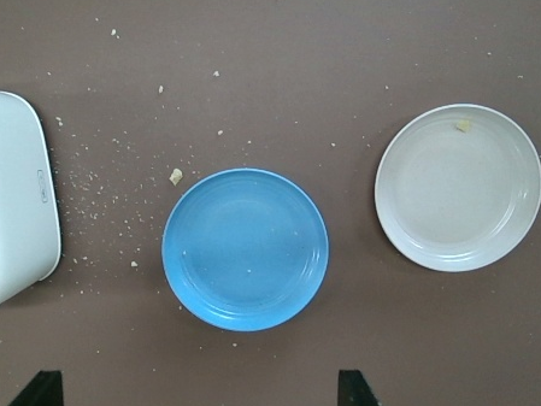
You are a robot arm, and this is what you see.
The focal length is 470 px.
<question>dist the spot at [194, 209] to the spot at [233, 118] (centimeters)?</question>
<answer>12</answer>
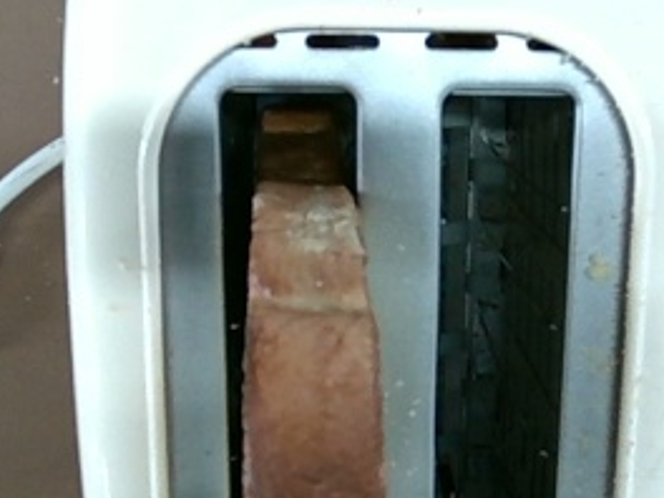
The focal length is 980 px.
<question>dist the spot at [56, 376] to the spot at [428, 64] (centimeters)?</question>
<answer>23</answer>
